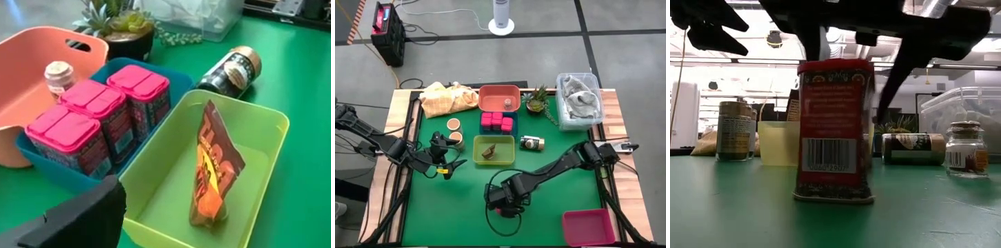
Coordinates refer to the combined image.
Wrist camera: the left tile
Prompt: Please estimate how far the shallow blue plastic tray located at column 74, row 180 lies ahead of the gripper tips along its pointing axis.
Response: about 6.7 inches

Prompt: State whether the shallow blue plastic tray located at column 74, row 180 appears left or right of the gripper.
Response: left

